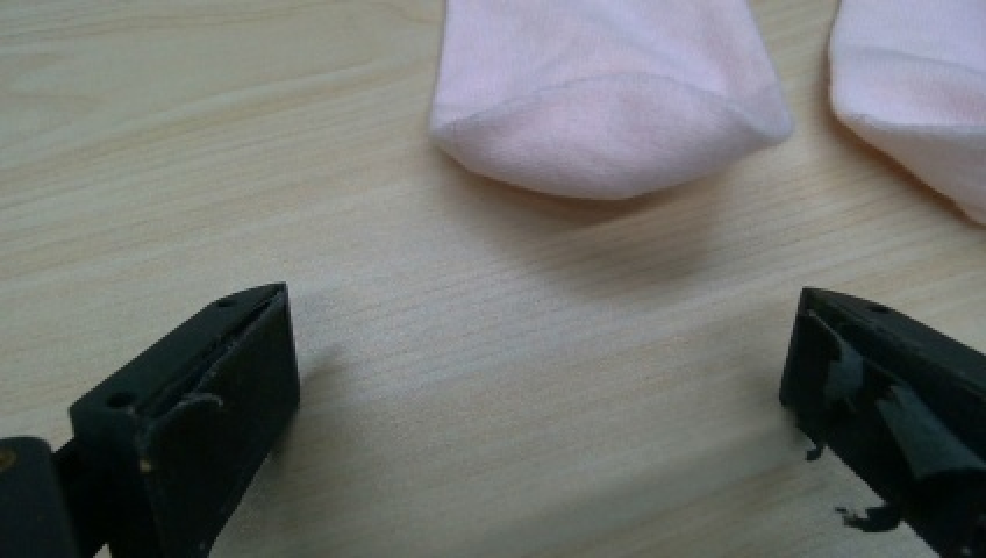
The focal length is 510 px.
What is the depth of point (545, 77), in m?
0.129
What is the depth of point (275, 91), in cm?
13.3
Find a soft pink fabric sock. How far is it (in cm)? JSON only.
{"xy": [608, 98], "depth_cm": 9.3}
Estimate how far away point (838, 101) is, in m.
0.125
